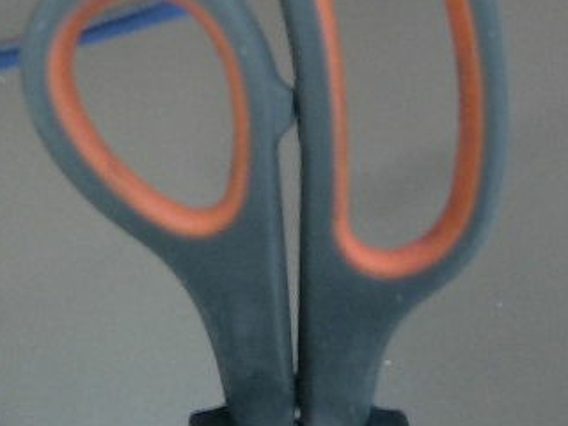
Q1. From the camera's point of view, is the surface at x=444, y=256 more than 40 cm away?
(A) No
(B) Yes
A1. (A) No

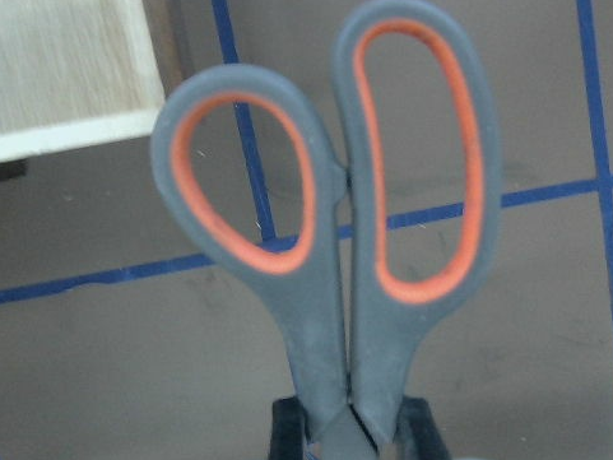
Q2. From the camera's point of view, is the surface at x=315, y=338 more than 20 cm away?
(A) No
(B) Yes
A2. (A) No

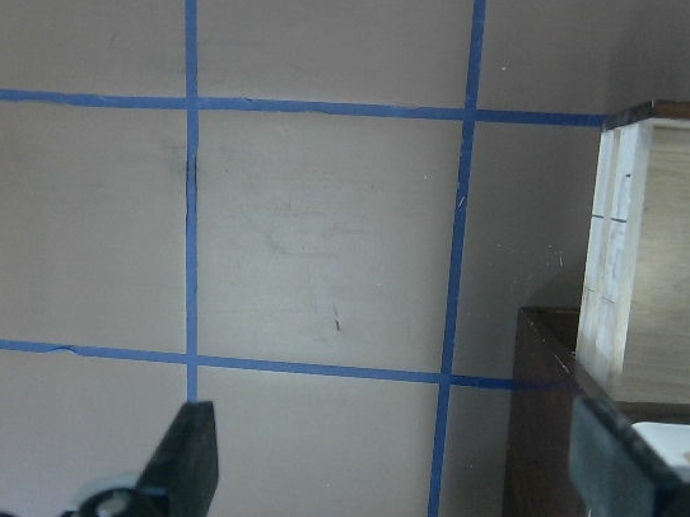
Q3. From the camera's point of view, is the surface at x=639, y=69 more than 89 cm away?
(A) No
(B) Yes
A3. (A) No

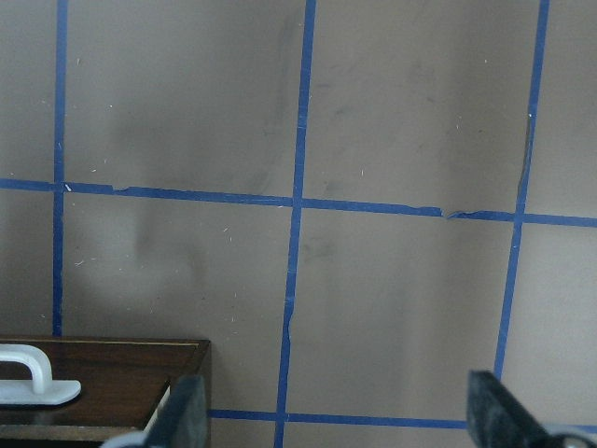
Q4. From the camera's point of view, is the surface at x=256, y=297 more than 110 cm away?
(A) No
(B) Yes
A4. (A) No

